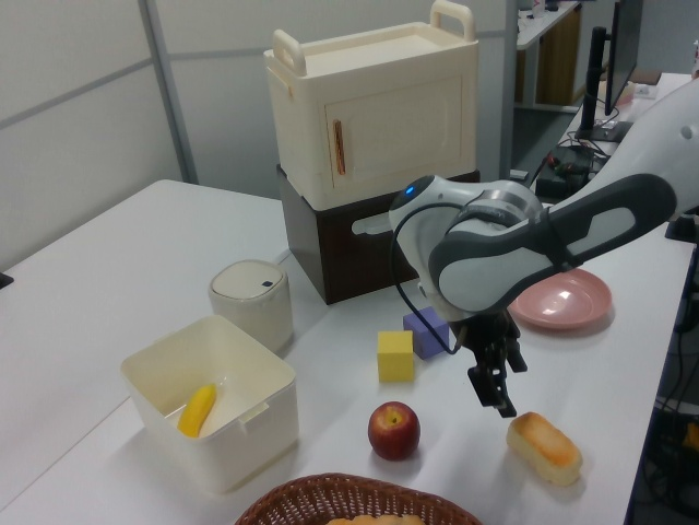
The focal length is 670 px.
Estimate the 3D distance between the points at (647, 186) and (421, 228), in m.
0.27
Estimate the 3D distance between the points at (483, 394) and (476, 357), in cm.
4.9
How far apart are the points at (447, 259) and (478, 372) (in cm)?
22.3
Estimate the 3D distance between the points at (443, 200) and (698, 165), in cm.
27.8
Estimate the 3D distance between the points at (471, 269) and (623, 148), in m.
0.19
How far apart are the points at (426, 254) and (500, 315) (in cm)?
14.6
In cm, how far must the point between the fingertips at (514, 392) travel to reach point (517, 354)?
5.4
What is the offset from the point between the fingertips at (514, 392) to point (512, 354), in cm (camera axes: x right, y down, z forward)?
0.2, -5.0, 1.9
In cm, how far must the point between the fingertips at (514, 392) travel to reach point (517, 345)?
6.7
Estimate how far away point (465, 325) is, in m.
0.88
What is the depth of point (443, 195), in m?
0.79
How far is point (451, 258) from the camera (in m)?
0.70
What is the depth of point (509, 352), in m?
0.97
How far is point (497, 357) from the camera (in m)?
0.90
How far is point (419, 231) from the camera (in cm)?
79.9
